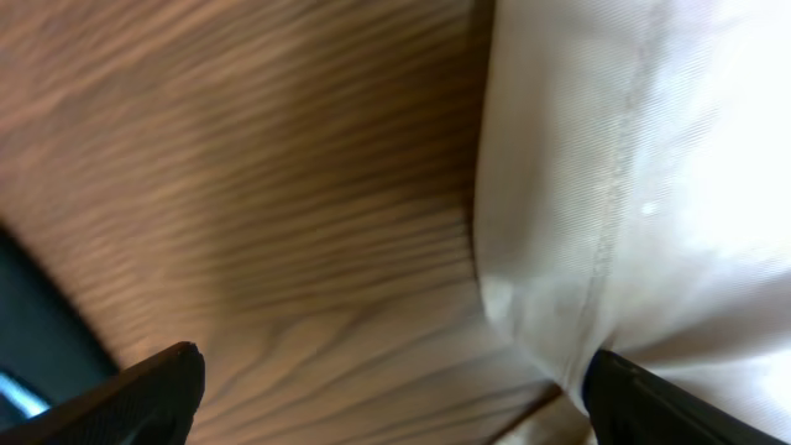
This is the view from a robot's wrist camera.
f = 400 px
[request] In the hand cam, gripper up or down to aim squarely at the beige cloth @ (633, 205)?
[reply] Up.
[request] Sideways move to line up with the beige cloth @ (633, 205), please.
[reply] Right 5.8 cm.
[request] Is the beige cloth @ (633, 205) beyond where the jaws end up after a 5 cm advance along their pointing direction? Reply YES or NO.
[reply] NO.
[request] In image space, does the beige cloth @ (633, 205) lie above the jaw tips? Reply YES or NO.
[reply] YES.
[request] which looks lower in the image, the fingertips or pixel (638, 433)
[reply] Pixel (638, 433).
